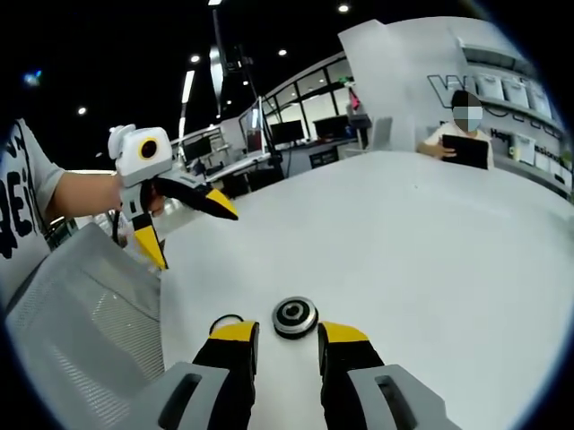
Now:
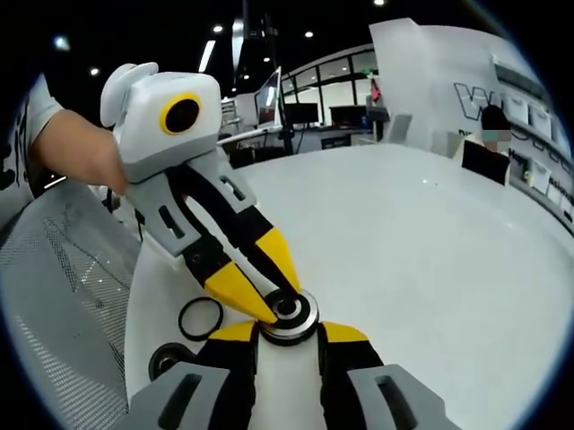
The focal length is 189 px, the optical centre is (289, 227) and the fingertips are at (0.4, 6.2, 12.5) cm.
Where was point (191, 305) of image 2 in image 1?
[218, 322]
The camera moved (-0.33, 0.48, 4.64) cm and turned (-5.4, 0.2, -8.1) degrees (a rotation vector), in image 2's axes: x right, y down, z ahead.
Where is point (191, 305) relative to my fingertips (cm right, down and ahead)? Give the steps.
In image 1: (218, 322)
Lens distortion: too large to triangulate
Depth by eye ≈ 14.8 cm
Right of the camera ≈ -9.0 cm
Down from the camera ≈ 7.2 cm
From the fingertips = (right, down, depth) − fingertips = (-9.0, 7.2, 14.8) − (0.4, 6.2, 12.5) = (-9.4, 1.0, 2.3) cm
Would closing now pinch that exact spot? no
